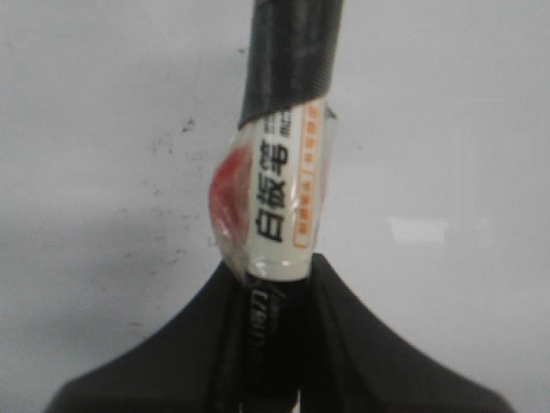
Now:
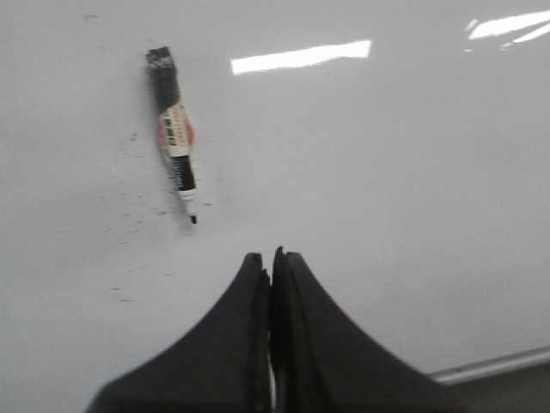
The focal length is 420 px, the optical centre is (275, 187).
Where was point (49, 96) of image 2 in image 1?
[36, 39]
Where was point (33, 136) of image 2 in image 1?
[11, 105]
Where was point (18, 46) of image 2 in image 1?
out of view
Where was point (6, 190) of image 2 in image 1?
out of view
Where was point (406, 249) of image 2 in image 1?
out of view
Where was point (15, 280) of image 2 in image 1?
[1, 294]
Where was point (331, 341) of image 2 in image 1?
on the gripper
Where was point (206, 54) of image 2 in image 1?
out of view
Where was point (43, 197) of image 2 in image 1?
[34, 199]
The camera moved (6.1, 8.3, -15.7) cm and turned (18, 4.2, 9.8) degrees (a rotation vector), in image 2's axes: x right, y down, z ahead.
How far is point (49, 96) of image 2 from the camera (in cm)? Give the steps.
Same point in image 1: (36, 39)
Lens distortion: small
With the camera's turn undone = (36, 39) rotated by (-18, -4.2, -9.8) degrees = (-6, 217)
Shift in y = 217 − 96 = 121 px
Pixels from centre = 217 − 187 = 30 px
Depth = (focal length × move down − pixels from centre × move ahead) ÷ shift = (420 × 8.3 − 30 × (-15.7)) ÷ 121 = (3486 − (-471)) ÷ 121 = 3957 ÷ 121 = 32.7 cm
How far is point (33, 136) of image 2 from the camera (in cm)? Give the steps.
Same point in image 1: (11, 105)
Lens distortion: small
With the camera's turn undone = (11, 105) rotated by (-18, -4.2, -9.8) degrees = (-35, 289)
Shift in y = 289 − 136 = 153 px
Pixels from centre = 289 − 187 = 102 px
Depth = (focal length × move down − pixels from centre × move ahead) ÷ shift = (420 × 8.3 − 102 × (-15.7)) ÷ 153 = (3486 − (-1601.4)) ÷ 153 = 5087.4 ÷ 153 = 33.3 cm
